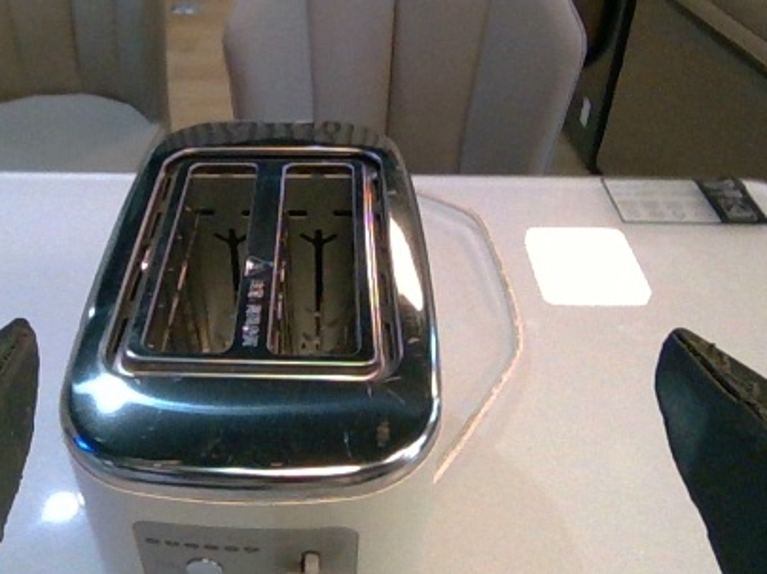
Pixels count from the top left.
The toaster left of the gripper? (Y/N)

Y

Distance the end effector must still advance to come level with the toaster in millimetres? Digits only.

135

